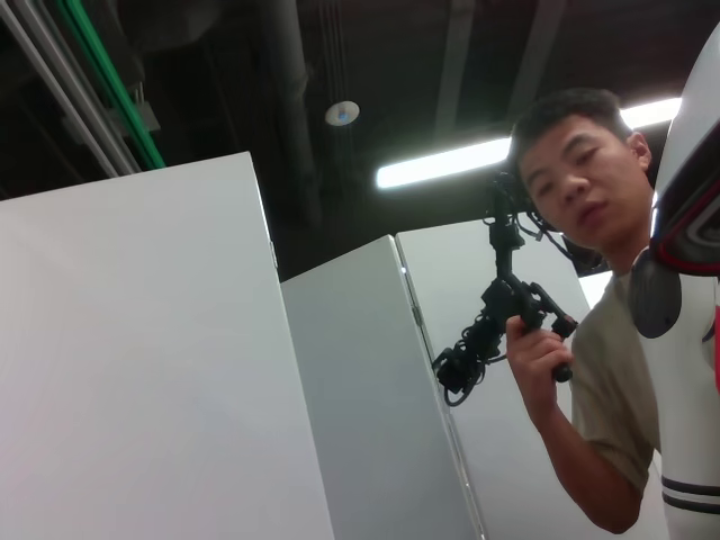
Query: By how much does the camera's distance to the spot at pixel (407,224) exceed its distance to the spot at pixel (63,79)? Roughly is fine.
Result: approximately 2.8 meters
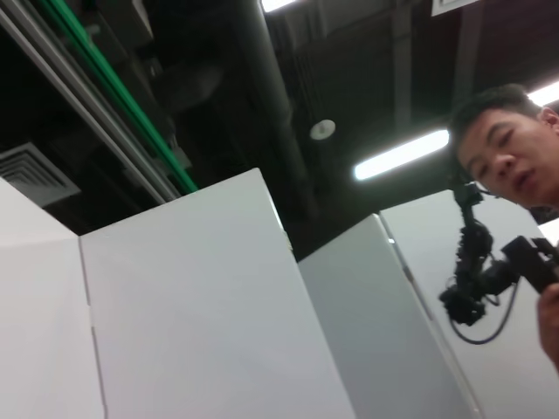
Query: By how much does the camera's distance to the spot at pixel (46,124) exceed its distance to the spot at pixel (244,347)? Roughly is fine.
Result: approximately 1.4 meters
